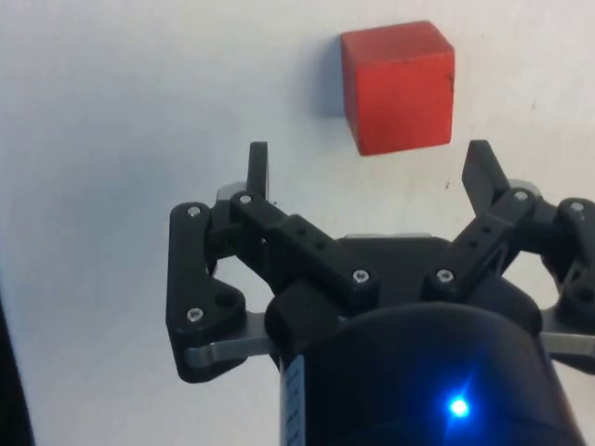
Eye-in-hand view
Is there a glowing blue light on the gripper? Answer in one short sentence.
Yes, a blue light is glowing on the gripper.
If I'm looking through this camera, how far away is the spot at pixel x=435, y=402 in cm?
about 10.2 centimeters
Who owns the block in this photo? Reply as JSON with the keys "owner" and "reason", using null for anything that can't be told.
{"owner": null, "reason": "The photo doesn't show who owns the block."}
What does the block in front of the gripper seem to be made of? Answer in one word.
Wood
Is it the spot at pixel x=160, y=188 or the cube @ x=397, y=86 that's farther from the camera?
the spot at pixel x=160, y=188
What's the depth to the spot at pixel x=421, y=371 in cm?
about 10.7 centimeters
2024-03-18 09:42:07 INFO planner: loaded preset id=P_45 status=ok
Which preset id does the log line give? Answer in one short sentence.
The preset id is P_45.
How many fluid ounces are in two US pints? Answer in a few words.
32 US fluid ounces
